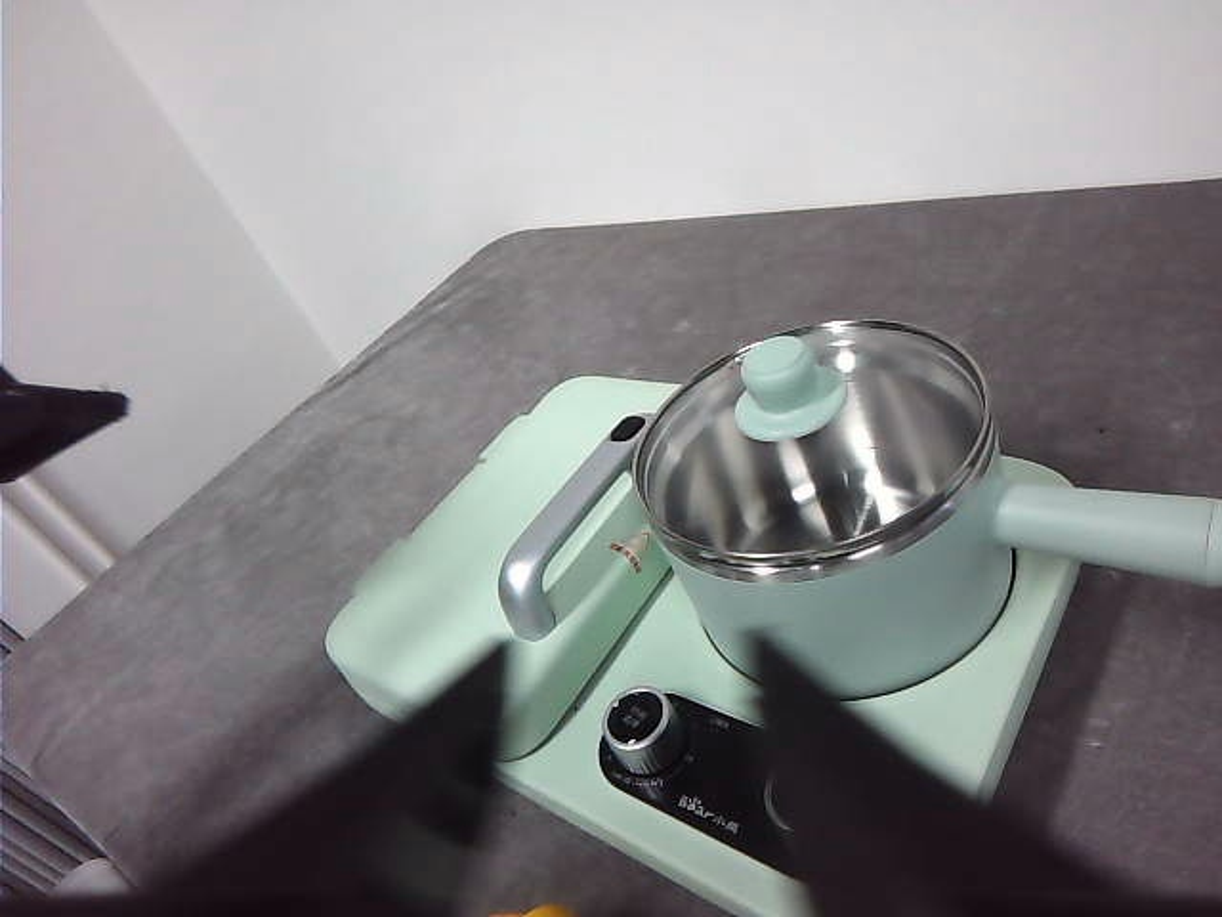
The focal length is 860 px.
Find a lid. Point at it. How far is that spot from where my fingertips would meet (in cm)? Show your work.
Where the fingertips would meet: pixel (633, 662), depth ~ 12.3 cm
Lid: pixel (804, 469), depth ~ 37.4 cm
Ahead = object depth - fingertip depth = 37.4 - 12.3 = 25.1 cm
Right of the fingertips ~ 7.7 cm
Down from the fingertips ~ -2.4 cm
Total distance = sqrt(ahead**2 + right**2 + down**2) = sqrt(25.1**2 + 7.7**2 + (-2.4)**2) = 26.4 cm
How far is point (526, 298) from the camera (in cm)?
97.0
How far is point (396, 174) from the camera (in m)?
1.196
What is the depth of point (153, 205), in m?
1.360
